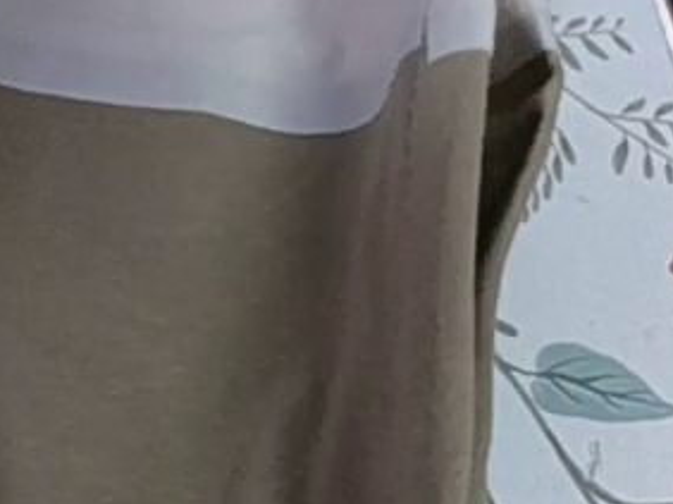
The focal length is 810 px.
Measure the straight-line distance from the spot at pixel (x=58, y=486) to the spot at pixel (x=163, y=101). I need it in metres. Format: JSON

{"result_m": 0.077}

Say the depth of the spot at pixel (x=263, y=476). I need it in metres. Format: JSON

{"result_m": 0.138}

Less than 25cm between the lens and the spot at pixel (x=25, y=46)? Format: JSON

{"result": true}

